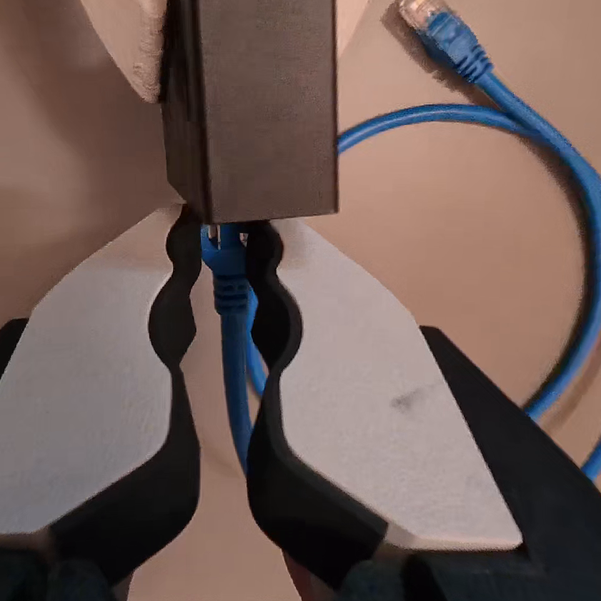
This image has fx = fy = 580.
Comparing the spot at pixel column 145, row 52 and the spot at pixel column 19, row 357, the more distant object is the spot at pixel column 145, row 52.
Along the camera's viewing axis, the spot at pixel column 421, row 579 is 6.6 cm out.
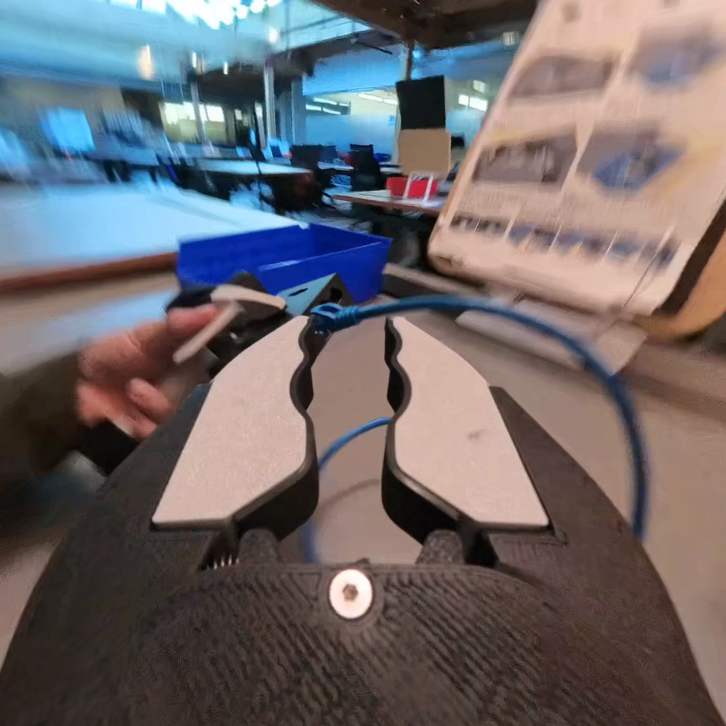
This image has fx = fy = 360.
Comparing the spot at pixel column 177, row 474 and the spot at pixel column 582, row 99, the more distant object is the spot at pixel column 582, row 99.
Along the camera's viewing axis, the spot at pixel column 386, row 452 is 7.7 cm out.
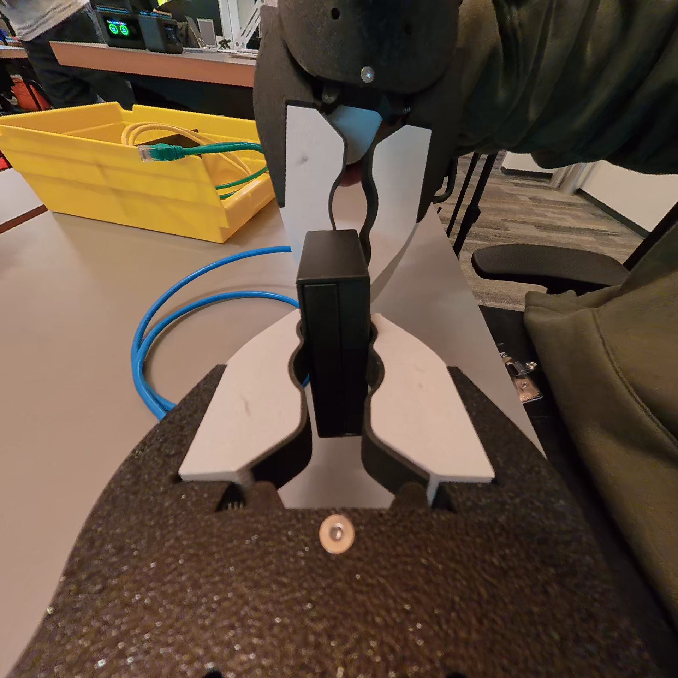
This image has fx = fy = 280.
Comparing the spot at pixel column 278, row 397 and the spot at pixel column 5, row 608, the more distant object is the spot at pixel column 5, row 608.
Along the camera's viewing axis, the spot at pixel column 209, row 656 is 3.7 cm out.
